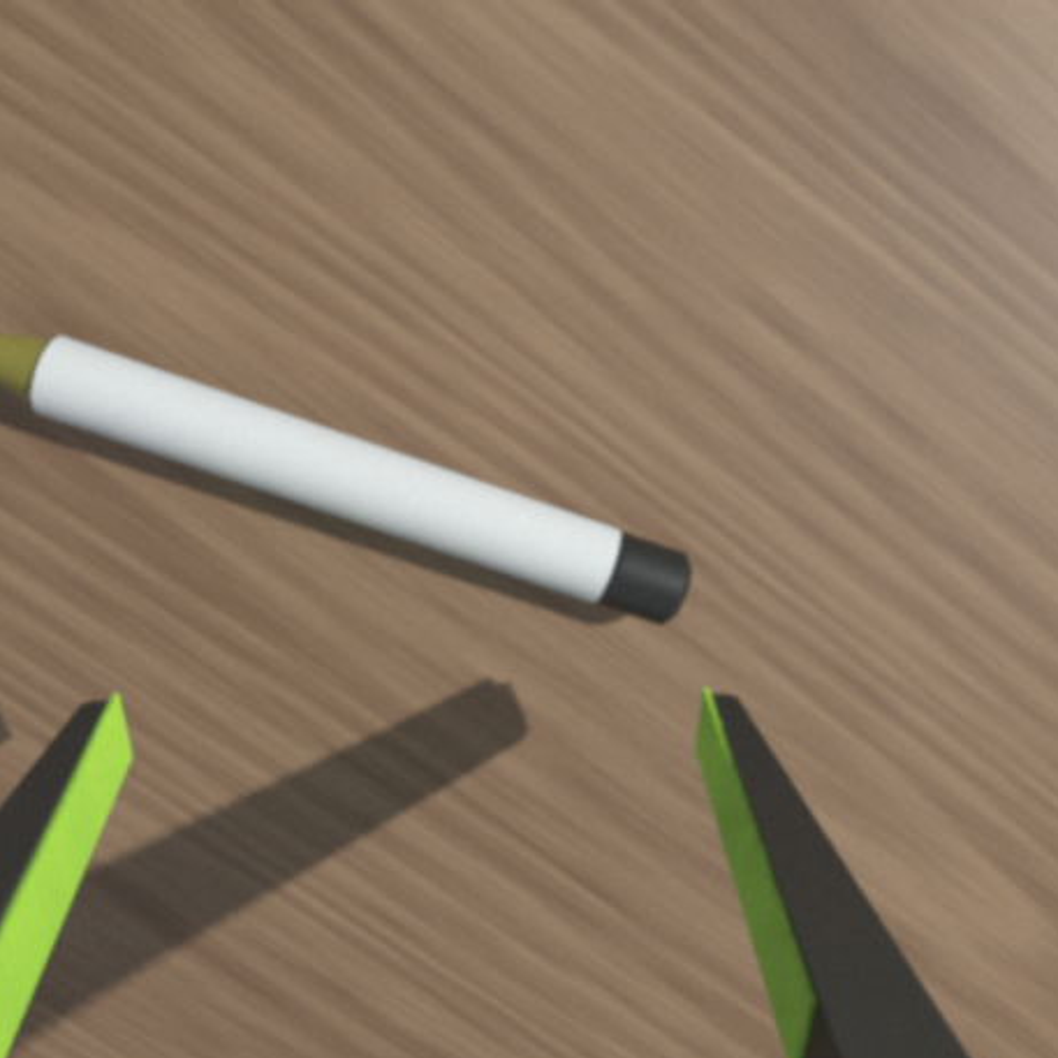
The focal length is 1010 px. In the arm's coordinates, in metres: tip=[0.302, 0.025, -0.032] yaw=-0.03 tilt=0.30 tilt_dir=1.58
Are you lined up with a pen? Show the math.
Pen: pixel (325, 468)
Going straight down, the gripper lands at: (422, 665)
Error right in the picture ≈ -0.011 m
Error up in the picture ≈ 0.027 m
Picture right, in the arm's axes = (cos(yaw), sin(yaw)) = (cos(-0.03), sin(-0.03)) = (1.000, -0.030)
Picture up, in the arm's axes = (-sin(yaw), cos(yaw)) = (0.030, 1.000)
Move = error right × picture right + error up × picture up = -0.011 × (1.000, -0.030) + 0.027 × (0.030, 1.000) = (-0.010, 0.027) m
Goal = tip + move = (0.302, 0.025) + (-0.010, 0.027) = (0.292, 0.052) m
Length of the move = √((-0.010)² + 0.027²) = 0.029 m
Lined up (within 0.02 m)? 0.029 ≥ 0.02, so no
